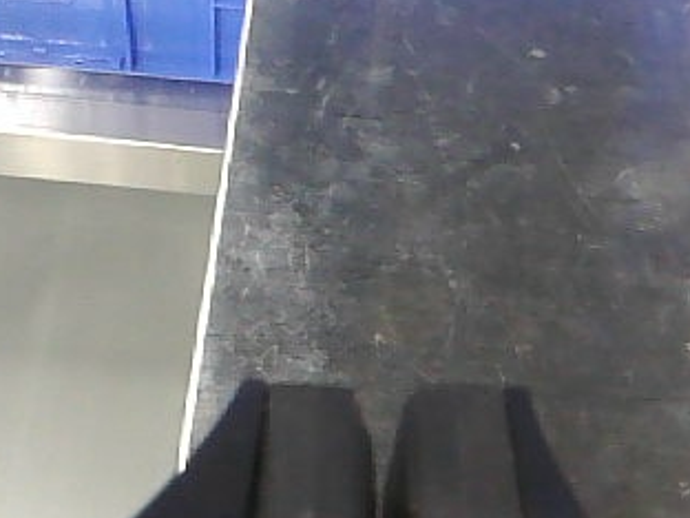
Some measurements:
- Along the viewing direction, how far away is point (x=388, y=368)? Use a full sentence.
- Point (x=388, y=368) lies at roughly 271mm from the camera.
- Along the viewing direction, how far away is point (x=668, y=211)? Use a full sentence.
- Point (x=668, y=211) lies at roughly 302mm from the camera.
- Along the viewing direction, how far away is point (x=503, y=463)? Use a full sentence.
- Point (x=503, y=463) lies at roughly 104mm from the camera.
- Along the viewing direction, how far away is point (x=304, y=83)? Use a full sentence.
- Point (x=304, y=83) lies at roughly 317mm from the camera.
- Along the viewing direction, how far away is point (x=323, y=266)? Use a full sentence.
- Point (x=323, y=266) lies at roughly 285mm from the camera.
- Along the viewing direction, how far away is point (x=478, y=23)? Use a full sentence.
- Point (x=478, y=23) lies at roughly 336mm from the camera.
